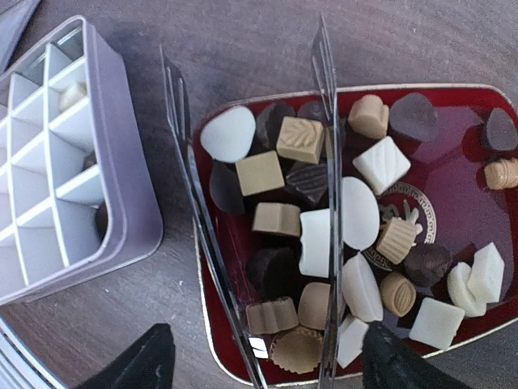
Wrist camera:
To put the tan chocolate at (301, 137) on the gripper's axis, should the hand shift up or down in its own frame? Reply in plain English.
In the gripper frame, the vertical direction toward the tan chocolate at (301, 137) is up.
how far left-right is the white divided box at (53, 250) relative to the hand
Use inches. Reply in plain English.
The side-to-side move that centers the gripper on the white divided box at (53, 250) is 5.6 inches to the left.
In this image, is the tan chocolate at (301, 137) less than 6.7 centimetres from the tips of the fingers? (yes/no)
no
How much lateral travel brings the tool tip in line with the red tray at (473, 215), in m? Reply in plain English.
To line the gripper up with the red tray at (473, 215), it needs to move 0.143 metres to the right.
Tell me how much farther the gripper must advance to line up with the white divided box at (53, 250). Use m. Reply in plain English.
Moving straight along its axis, the tool tip reaches the level of the white divided box at (53, 250) after 0.053 metres.
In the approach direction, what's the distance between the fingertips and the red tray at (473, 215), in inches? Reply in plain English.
The forward distance from the fingertips along the approach axis to the red tray at (473, 215) is 2.7 inches.
